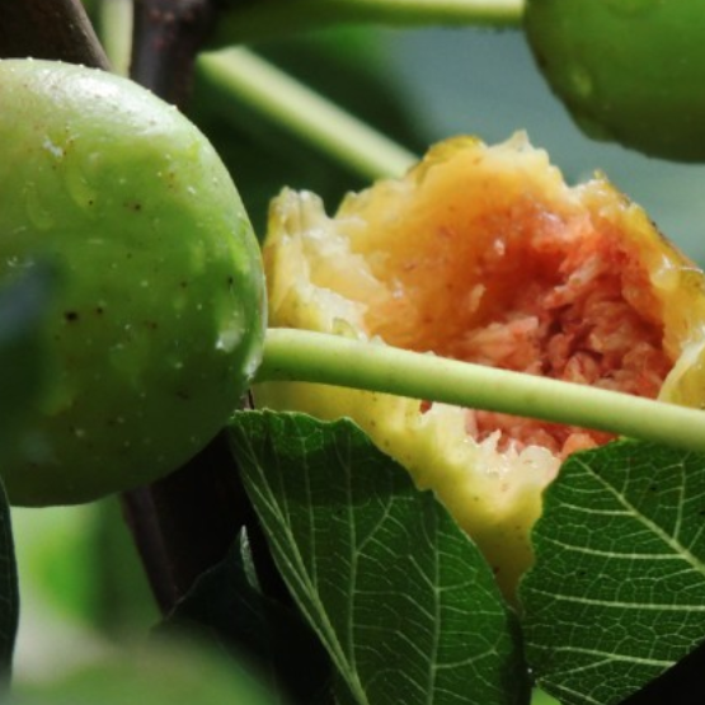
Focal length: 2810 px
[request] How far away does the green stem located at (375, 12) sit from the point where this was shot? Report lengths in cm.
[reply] Looking through the camera, the green stem located at (375, 12) is about 31.2 cm away.
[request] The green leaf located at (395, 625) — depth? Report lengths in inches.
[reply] In camera coordinates, the green leaf located at (395, 625) has a depth of 10.0 in.
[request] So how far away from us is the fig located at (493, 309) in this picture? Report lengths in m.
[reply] The fig located at (493, 309) sits 0.312 m from the camera.
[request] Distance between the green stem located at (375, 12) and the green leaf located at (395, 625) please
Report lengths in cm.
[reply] The actual distance between the green stem located at (375, 12) and the green leaf located at (395, 625) is close to 8.7 cm.
